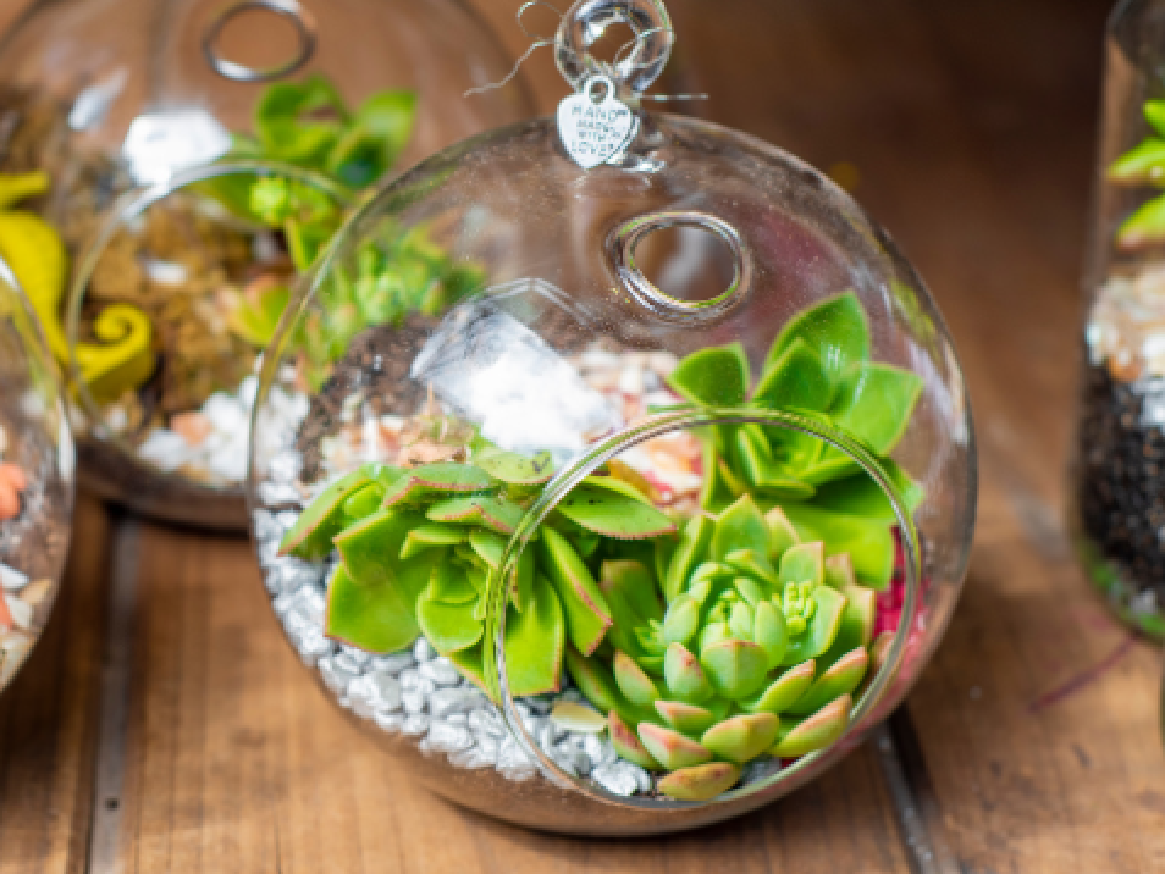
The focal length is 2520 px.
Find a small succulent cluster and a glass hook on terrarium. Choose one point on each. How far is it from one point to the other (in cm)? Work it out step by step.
Small succulent cluster: pixel (602, 604), depth ≈ 34.2 cm
Glass hook on terrarium: pixel (611, 79), depth ≈ 35.1 cm
Difference in the image plane ≈ 7.2 cm
Depth difference = 35.1 - 34.2 = 0.9 cm
Total distance = √(difference in the image plane² + depth difference²) = √(7.2² + 0.9²) = 7.3 cm
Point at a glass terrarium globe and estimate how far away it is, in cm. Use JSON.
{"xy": [616, 460], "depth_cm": 36.3}
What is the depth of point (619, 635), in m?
0.35
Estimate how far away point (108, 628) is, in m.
0.42
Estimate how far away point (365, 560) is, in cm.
35.2
